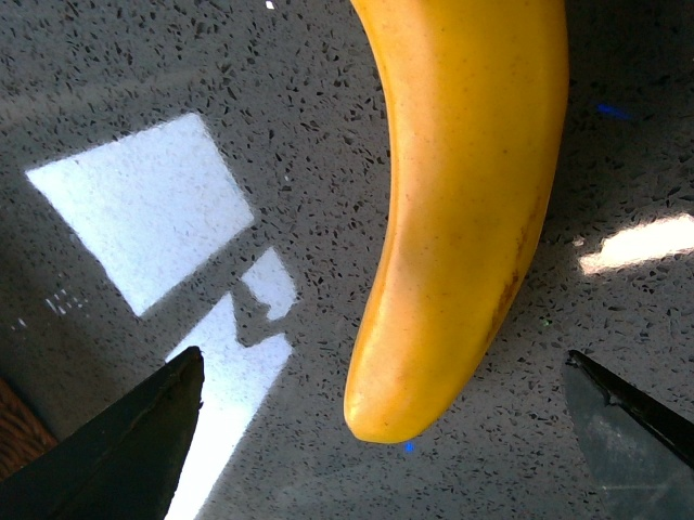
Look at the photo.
| closest to lens, the surface at (100, 430) or the surface at (297, 466) | The surface at (100, 430) |
| the surface at (525, 16) depth from viewpoint | 77 millimeters |
| the surface at (530, 103) / the surface at (470, 366) distance | 71 millimeters |
| closer to viewer the surface at (385, 460) vs the surface at (470, 366) | The surface at (470, 366) |
| Euclidean distance the surface at (543, 37) to the surface at (100, 430) | 103 millimeters |
